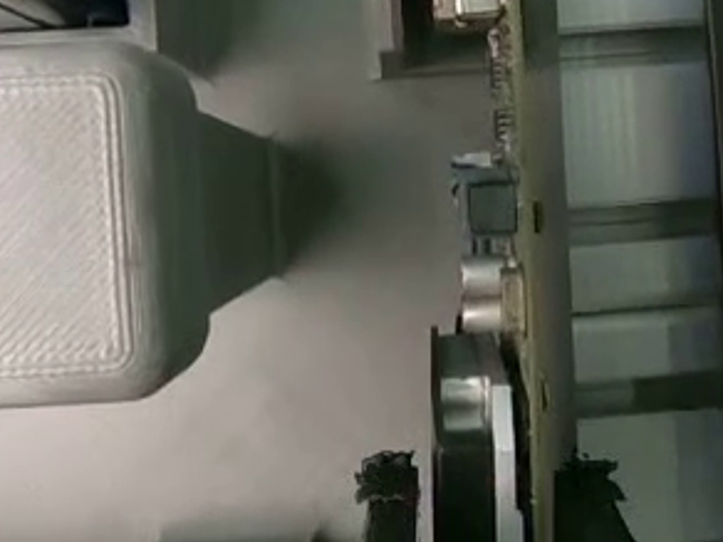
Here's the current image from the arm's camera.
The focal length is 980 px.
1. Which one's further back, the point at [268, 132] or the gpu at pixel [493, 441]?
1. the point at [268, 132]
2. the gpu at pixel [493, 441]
1
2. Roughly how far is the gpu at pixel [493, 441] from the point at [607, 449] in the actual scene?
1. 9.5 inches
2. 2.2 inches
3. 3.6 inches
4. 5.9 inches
3
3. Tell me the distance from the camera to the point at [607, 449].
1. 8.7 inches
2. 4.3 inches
1
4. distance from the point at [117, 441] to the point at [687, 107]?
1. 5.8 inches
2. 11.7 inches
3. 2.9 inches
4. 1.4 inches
1
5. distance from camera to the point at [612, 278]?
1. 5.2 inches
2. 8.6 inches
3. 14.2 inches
2
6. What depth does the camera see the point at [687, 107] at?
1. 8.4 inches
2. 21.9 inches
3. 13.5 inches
1
